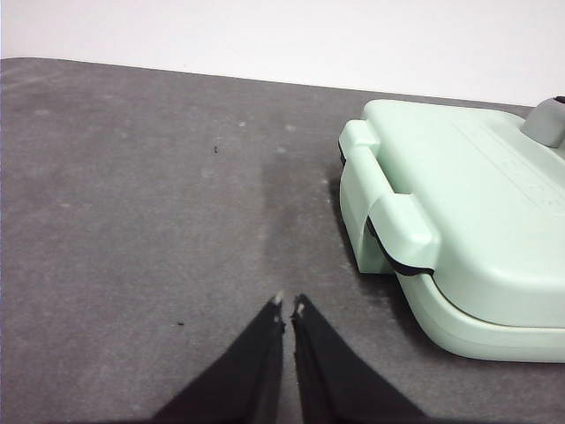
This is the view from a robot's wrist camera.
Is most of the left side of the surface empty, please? Yes, the left side of the surface is mostly bare.
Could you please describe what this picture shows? A pale mint-green appliance-like object with a rounded lid and hinge-like parts sits on a dark grey surface, with the dark tips of a gripper at the bottom edge and a pale background at the top.
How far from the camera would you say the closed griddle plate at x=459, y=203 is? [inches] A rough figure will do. The closed griddle plate at x=459, y=203 lies at roughly 10 in from the camera.
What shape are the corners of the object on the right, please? Smoothly rounded
